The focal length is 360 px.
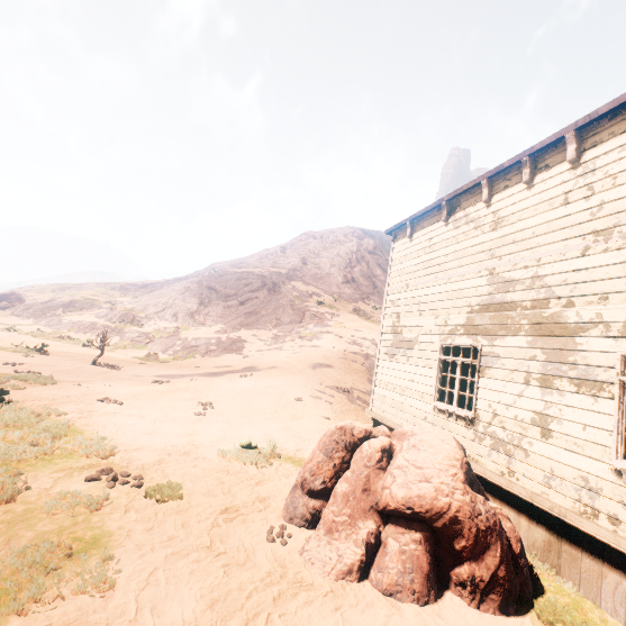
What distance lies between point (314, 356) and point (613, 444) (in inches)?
706

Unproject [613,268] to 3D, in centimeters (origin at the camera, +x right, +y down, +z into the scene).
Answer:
(438, -67, 537)

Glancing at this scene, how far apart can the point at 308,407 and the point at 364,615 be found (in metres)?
11.4

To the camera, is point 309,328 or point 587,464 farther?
point 309,328

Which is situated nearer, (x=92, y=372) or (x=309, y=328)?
(x=92, y=372)

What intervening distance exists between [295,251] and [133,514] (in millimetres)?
49916

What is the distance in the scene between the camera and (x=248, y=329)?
30.6 metres

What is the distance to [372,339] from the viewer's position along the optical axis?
26980 mm

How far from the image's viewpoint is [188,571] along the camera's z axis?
422cm

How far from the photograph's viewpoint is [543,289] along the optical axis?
644 cm

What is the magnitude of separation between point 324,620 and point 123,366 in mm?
18178

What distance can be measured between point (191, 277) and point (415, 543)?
172ft

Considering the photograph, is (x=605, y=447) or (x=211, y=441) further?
(x=211, y=441)

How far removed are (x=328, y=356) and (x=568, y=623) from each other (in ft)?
59.9

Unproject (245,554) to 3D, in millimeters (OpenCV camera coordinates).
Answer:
(-878, 3104, 4753)

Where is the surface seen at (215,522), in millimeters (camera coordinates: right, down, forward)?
(-1457, 3082, 5423)

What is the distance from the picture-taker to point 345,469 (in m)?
5.92

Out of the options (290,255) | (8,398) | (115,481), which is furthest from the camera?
(290,255)

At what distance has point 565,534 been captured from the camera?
18.3 feet

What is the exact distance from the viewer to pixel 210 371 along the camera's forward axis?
19462 mm

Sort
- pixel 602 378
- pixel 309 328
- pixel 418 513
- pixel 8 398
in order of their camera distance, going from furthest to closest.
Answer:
1. pixel 309 328
2. pixel 8 398
3. pixel 602 378
4. pixel 418 513

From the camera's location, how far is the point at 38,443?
696 cm

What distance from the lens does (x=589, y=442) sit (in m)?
5.34
